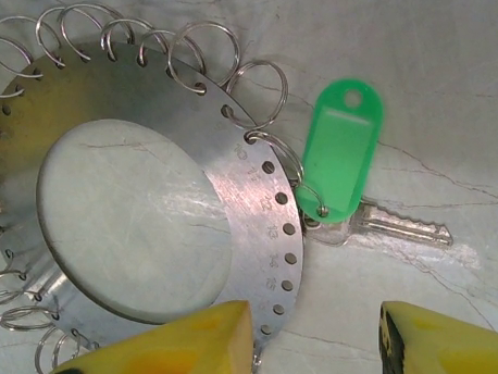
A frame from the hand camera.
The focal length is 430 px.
What is the two-direction offset between the gripper axis and the green tag at pixel (340, 149)? Answer in a sentence.
Adjust 0.009 metres to the right and 0.015 metres up.

Please say if the key at pixel (411, 226) is on the left or right of the tool. Tell me briefly.
Easy: right.

How far does the key at pixel (411, 226) lie from the point of view of this shot? Tell me briefly.
0.145 metres or so.

Would a 0.037 metres advance of the TCP along its approach vector fall short of the green tag at pixel (340, 149)? True or false?
true

